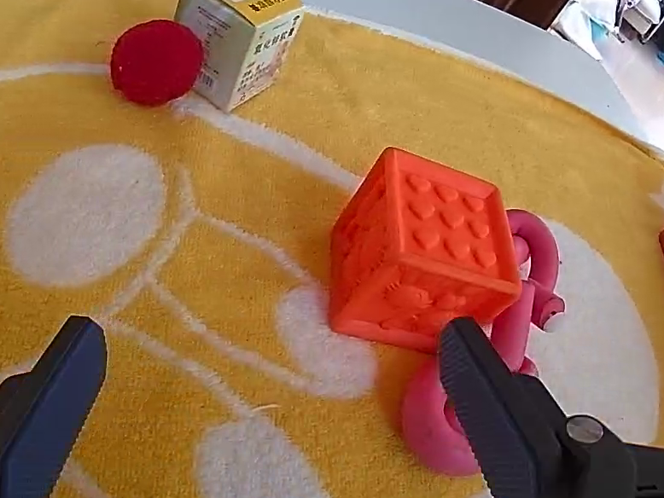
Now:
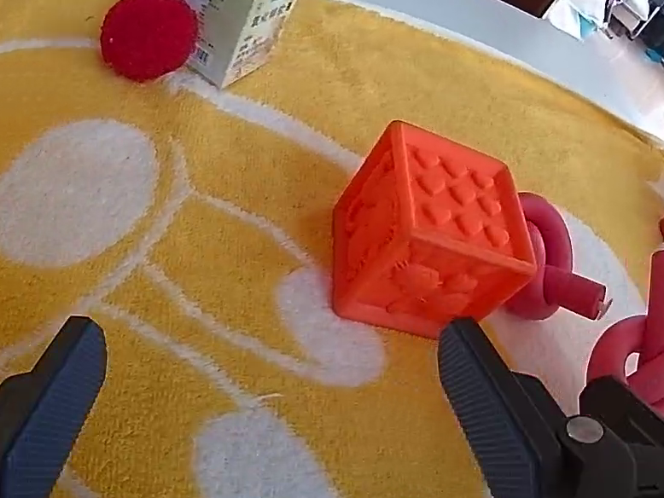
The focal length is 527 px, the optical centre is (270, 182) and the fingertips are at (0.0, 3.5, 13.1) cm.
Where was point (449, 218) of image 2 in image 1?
[437, 242]
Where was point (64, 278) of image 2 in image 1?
[77, 297]
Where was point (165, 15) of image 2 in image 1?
[171, 45]
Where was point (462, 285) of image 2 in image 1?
[450, 304]
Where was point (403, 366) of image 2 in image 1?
[393, 379]
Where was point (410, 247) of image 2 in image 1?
[400, 270]
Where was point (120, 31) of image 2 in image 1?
[128, 60]
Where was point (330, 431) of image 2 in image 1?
[324, 439]
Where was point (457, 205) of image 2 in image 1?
[446, 228]
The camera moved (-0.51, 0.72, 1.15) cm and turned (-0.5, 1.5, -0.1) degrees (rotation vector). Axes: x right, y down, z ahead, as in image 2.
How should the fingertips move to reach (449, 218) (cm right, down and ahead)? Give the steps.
In image 1: (437, 242)
Lens distortion: small
Without the rotation = (437, 242) rotated by (0.5, -1.5, 0.1) degrees = (422, 237)
Shift in x = 422 - 449 = -27 px
Pixels from centre = 422 - 270 = 152 px
Depth = (focal length * move right - pixels from centre * move ahead) / shift = (527 * (-0.51) - 152 * 1.15) / (-27) = (-268.77 - 174.8) / (-27) = -443.57 / (-27) = 16.4 cm
Right of the camera ≈ 5.8 cm
Down from the camera ≈ 1.2 cm
From the fingertips = (right, down, depth) - fingertips = (5.8, 1.2, 16.4) - (0.0, 3.5, 13.1) = (5.8, -2.3, 3.3) cm
Between the fingers? no
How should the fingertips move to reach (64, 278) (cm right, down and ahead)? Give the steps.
In image 1: (77, 297)
Lens distortion: too large to triangulate
Depth by eye ≈ 15.6 cm
Right of the camera ≈ -6.5 cm
Down from the camera ≈ 3.0 cm
From the fingertips = (right, down, depth) - fingertips = (-6.5, 3.0, 15.6) - (0.0, 3.5, 13.1) = (-6.5, -0.5, 2.5) cm
Between the fingers? no
